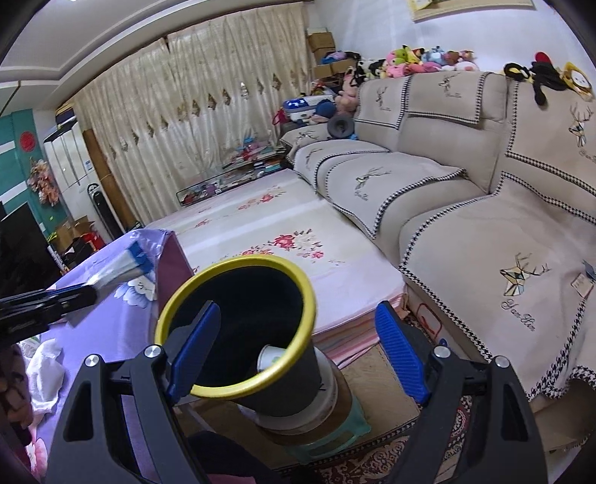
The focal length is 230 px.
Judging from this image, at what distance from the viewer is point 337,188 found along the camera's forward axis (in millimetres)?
1194

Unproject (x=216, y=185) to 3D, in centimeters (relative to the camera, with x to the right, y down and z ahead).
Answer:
(-89.9, -62.4, 241.1)

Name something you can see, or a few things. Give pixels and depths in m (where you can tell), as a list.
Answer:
- green stool (337, 438)
- bin (239, 392): 0.191 m
- white paper cup (271, 358)

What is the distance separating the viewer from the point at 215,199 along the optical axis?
7.425 ft

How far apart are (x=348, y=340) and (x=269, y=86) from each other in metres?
2.713

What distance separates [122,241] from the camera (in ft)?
1.457

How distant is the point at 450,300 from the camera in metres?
0.517

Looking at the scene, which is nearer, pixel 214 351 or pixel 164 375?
pixel 164 375

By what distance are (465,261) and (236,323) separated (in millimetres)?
581

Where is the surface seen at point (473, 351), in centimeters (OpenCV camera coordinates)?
(47.6, 29.5, 44.2)

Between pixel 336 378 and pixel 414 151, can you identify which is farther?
pixel 414 151

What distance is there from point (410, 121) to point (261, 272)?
1405 millimetres

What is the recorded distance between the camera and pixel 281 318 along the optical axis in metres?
0.402

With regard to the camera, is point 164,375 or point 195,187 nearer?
point 164,375

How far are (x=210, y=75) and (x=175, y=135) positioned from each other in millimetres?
837

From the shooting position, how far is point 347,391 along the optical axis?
449 millimetres

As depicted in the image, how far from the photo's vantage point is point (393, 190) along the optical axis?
2.769 feet

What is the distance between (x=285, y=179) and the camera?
7.115 ft
